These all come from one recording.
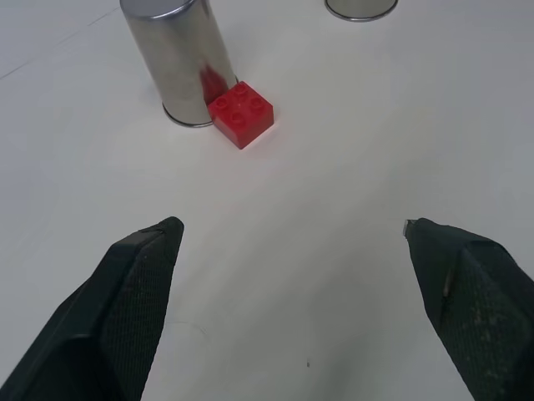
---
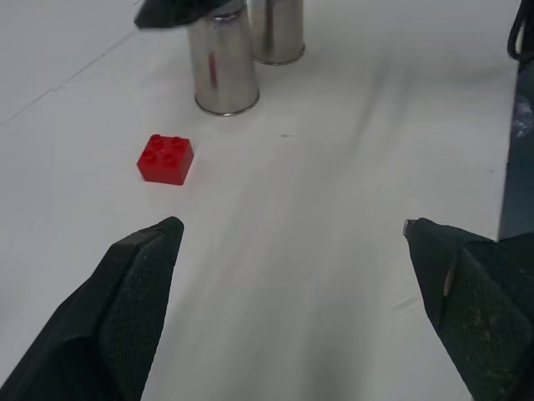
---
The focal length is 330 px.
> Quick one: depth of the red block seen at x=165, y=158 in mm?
Approximately 241 millimetres.
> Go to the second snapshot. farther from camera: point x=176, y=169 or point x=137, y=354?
Point x=176, y=169.
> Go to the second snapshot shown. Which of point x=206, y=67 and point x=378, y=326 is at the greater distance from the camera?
Point x=206, y=67.
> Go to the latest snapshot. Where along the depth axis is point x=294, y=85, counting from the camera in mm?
Approximately 316 millimetres.
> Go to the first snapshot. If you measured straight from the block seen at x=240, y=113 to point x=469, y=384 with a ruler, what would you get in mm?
Approximately 186 millimetres.
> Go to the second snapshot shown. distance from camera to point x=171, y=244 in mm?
Approximately 96 millimetres.
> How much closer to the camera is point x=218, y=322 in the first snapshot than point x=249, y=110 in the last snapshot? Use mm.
119 millimetres.
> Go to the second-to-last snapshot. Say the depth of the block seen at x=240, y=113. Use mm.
Approximately 216 millimetres.
